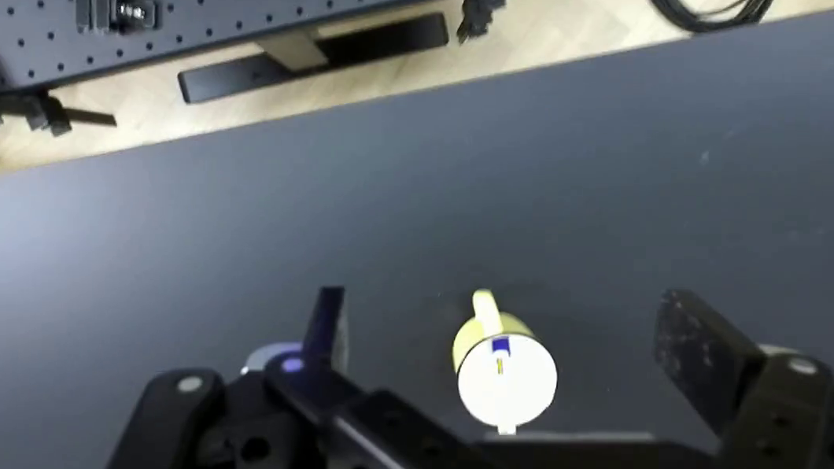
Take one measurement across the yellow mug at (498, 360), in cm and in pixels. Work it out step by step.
Actual span ≈ 9.4 cm
Opposite edges: (461, 399), (529, 330)
Apparent span = √((529 − 461)² + (399 − 330)²) = 97 px
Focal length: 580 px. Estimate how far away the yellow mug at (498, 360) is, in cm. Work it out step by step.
Depth = focal length × actual span / apparent span = 580 × 9.4 / 97 = 56.2 cm
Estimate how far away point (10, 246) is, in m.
0.60
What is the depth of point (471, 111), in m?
0.58
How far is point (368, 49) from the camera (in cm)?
139.7
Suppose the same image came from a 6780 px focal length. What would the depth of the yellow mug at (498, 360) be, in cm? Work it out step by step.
Depth = focal length × actual span / apparent span = 6780 × 9.4 / 97 = 657.0 cm
